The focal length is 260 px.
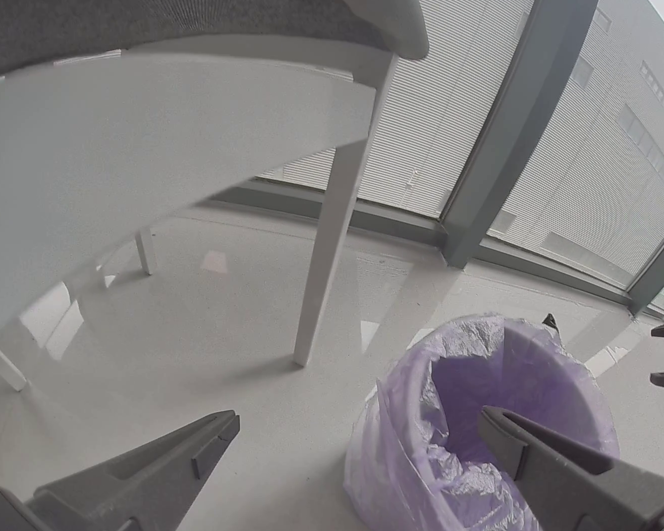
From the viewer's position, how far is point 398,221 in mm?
790

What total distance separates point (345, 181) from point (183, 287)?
418 millimetres

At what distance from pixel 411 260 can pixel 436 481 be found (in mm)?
666

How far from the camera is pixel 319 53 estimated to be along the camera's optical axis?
16.9 cm

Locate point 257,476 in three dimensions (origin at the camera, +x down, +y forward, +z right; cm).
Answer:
(27.1, 26.9, -10.3)

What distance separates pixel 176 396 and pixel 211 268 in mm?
284

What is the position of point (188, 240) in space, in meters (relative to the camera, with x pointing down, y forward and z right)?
(-0.065, 0.591, -0.348)

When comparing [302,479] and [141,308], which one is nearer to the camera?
[302,479]

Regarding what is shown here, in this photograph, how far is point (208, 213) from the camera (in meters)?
0.689

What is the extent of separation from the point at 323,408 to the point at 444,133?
0.746m

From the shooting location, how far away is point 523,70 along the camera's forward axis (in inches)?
18.26

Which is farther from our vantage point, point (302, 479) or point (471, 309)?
point (471, 309)

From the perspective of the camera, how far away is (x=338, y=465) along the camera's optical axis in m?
0.301

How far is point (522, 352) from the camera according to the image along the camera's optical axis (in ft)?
0.730

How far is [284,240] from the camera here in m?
0.672

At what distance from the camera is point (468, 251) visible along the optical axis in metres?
0.699

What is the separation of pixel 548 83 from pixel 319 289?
0.687m

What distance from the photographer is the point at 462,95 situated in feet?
1.915

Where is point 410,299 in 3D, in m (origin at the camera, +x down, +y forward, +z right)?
(0.081, 0.604, 0.190)

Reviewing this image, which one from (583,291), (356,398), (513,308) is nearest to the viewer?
(356,398)

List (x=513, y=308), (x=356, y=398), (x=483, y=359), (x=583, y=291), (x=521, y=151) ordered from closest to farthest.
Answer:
(x=483, y=359) → (x=356, y=398) → (x=521, y=151) → (x=513, y=308) → (x=583, y=291)

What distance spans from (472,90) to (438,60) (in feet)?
0.410

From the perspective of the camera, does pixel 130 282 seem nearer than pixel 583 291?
Yes
